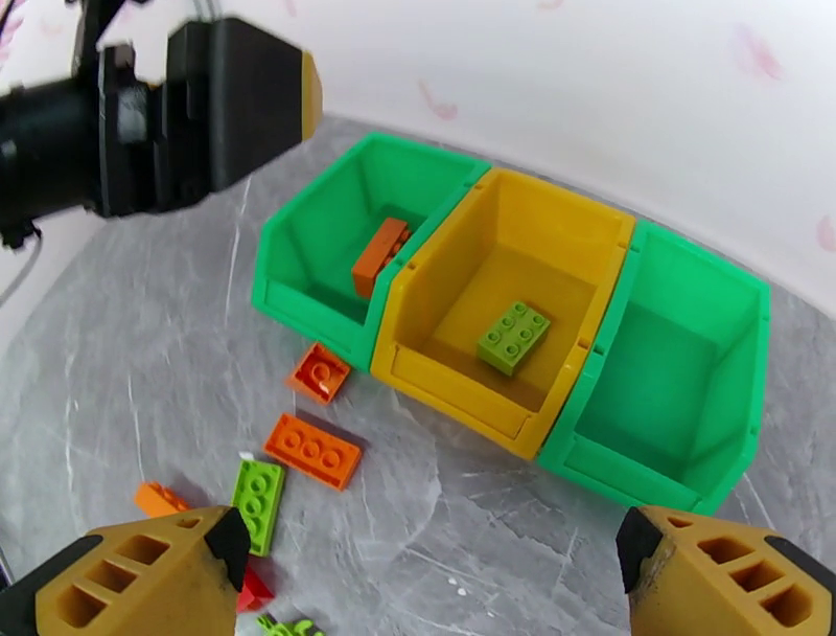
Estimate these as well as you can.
how much do we shift the wrist sideways to center the fingers on the orange brick seen at <326, 458>
A: 7.1 cm right B: 7.1 cm left
B: 7.1 cm left
Is the yellow bin seen at <524, 240> found on the right side of the jaws from the camera's view?
A: Yes B: No
A: Yes
The light green lego seen at <517, 332> right of the gripper?
A: Yes B: No
A: Yes
Forward gap along the gripper's axis between gripper tips and the orange brick seen at <326, 458>?
A: 14.7 cm B: 25.0 cm C: 8.7 cm D: 5.1 cm
A: 14.7 cm
